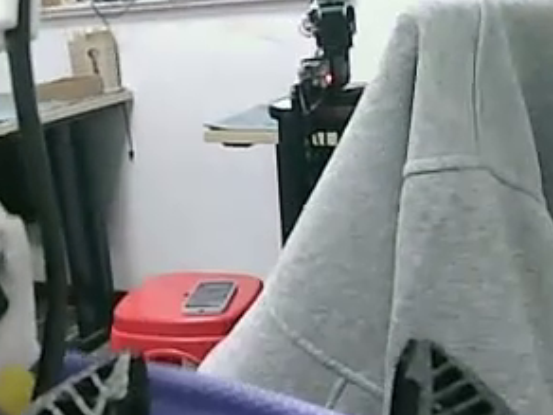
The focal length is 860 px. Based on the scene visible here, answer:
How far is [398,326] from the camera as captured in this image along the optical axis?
45.1cm

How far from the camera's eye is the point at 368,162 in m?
0.448

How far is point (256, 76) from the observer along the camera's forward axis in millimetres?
2187

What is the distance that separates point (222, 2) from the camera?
85.72 inches

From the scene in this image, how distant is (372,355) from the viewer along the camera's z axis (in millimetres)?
471

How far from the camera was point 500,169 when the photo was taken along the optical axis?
17.24 inches

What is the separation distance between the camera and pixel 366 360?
1.553ft

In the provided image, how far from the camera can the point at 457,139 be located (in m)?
0.430
